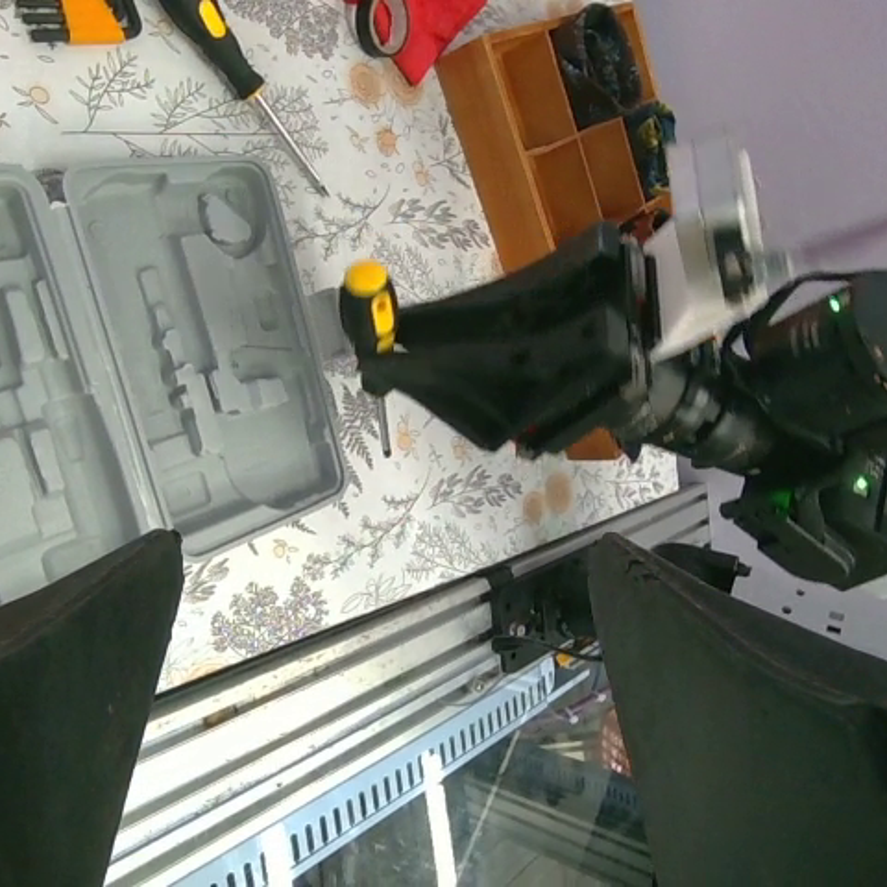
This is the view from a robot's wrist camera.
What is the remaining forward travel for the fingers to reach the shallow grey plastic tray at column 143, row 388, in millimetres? The shallow grey plastic tray at column 143, row 388 is 178 millimetres ahead.
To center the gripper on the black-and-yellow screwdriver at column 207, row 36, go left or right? Left, no doubt.
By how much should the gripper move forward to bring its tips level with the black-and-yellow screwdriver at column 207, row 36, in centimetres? Around 33.5 centimetres to go.
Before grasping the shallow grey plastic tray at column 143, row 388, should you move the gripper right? Nope
